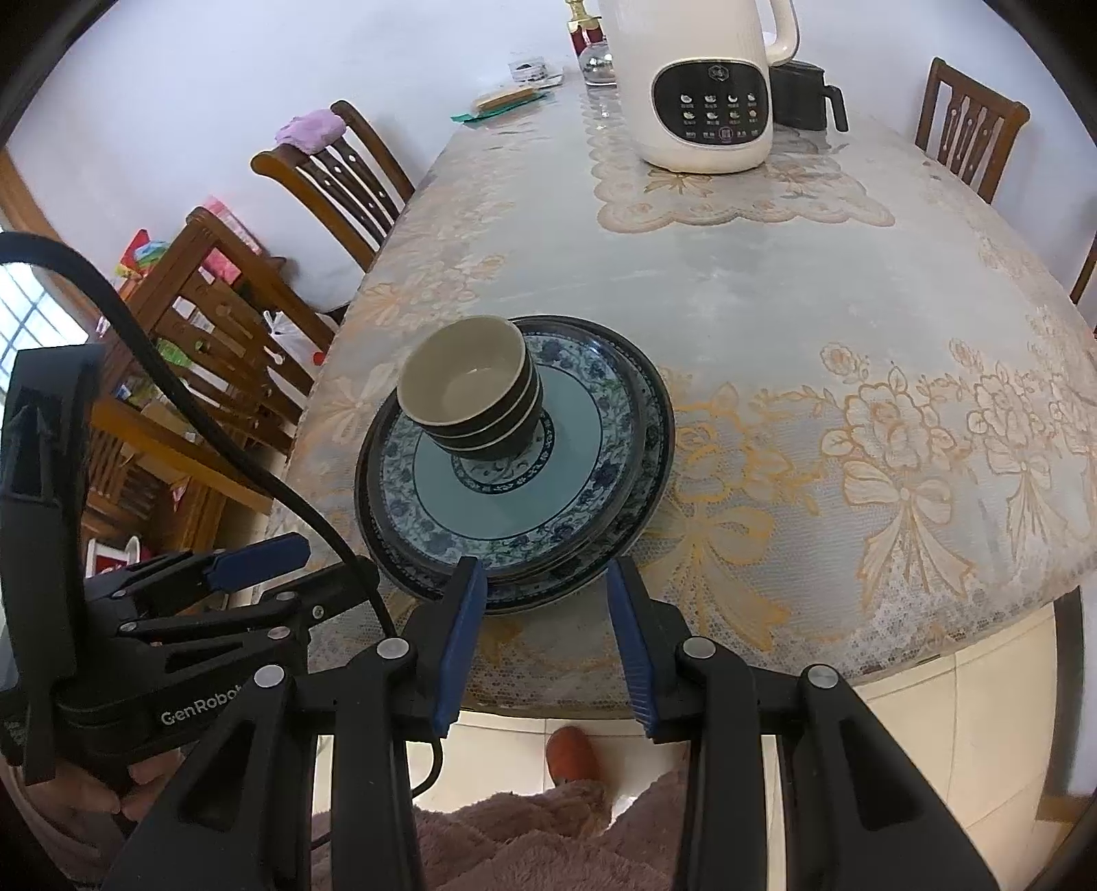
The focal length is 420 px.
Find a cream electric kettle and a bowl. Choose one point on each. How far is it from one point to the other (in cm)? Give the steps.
Cream electric kettle: pixel (687, 131), depth ≈ 28.3 cm
Bowl: pixel (463, 378), depth ≈ 19.0 cm
Gap across the image ≈ 31.1 cm
Depth gap = 28.3 − 19.0 = 9.3 cm
Total distance = √(gap across the image² + depth gap²) = √(31.1² + 9.3²) = 32.5 cm
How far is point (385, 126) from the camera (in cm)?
94.1
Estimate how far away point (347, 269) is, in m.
1.430
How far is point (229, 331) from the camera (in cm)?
50.0
